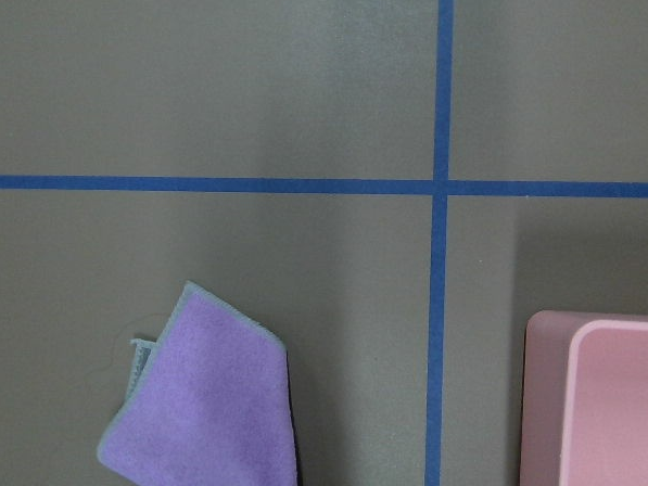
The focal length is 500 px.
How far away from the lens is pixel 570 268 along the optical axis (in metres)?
0.327

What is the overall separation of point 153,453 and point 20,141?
24.6cm

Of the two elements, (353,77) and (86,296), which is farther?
(86,296)

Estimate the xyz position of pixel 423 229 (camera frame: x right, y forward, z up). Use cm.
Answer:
(6.7, 33.8, 0.9)

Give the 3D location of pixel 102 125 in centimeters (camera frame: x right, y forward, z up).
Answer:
(-16.0, 36.4, 8.5)

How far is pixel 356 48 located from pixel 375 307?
0.584 ft

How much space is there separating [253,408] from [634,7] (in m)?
0.364

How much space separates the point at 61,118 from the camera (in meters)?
0.368

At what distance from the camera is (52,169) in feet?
1.209

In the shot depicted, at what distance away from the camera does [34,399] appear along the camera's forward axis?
0.372 meters

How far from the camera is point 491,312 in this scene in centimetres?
33.3

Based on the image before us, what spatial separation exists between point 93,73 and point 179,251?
0.474 ft

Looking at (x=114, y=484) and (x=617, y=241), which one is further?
(x=114, y=484)

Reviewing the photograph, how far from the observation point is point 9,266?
373 mm

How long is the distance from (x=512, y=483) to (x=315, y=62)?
313mm

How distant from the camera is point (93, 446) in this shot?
36.9 cm

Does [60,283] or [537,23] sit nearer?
[537,23]

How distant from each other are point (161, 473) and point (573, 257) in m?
0.310

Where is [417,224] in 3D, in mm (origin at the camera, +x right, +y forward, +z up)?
(63, 339, 13)

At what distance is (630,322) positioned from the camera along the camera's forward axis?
228mm

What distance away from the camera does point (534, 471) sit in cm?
28.6
